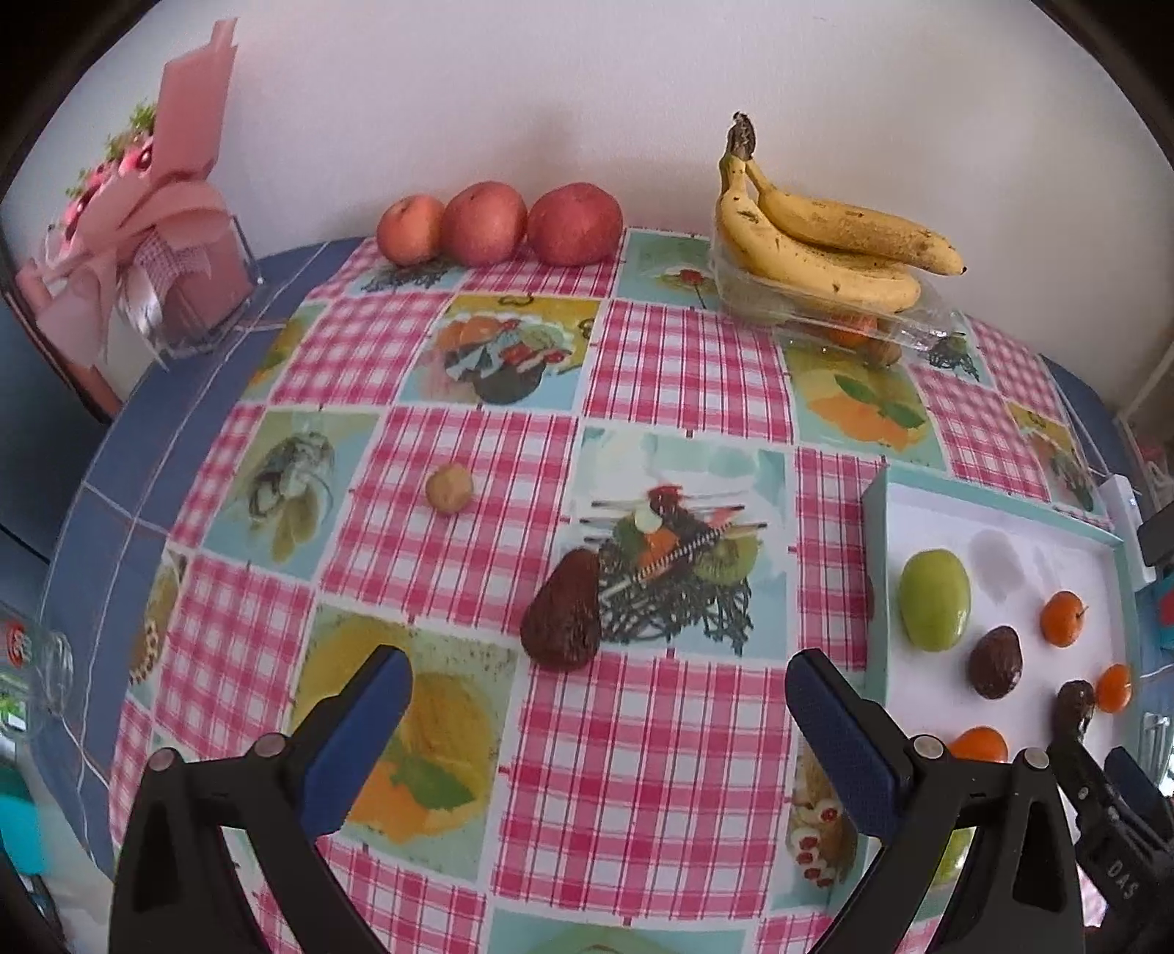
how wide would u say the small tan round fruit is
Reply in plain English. To grasp the small tan round fruit, the gripper must open about 2.7 centimetres.
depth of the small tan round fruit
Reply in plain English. The small tan round fruit appears at a camera distance of 21.5 centimetres.
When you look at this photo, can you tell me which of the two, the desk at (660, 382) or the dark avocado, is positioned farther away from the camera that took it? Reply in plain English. Of the desk and the dark avocado, the camera is farther from the desk.
